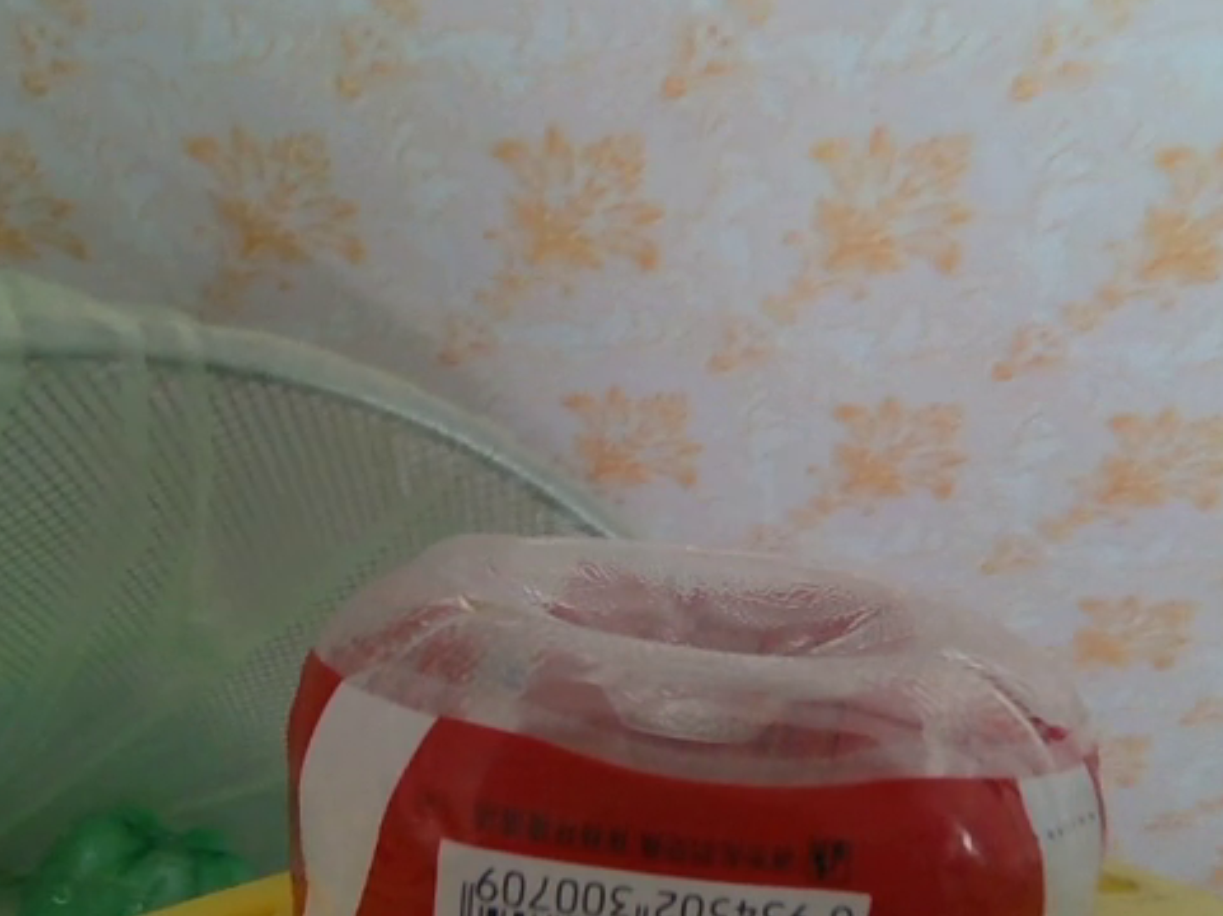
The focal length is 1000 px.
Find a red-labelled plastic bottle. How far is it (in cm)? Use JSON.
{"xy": [667, 805], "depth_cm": 5.7}
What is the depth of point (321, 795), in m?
0.062
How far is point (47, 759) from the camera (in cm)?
27.0
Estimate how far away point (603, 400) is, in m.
0.355
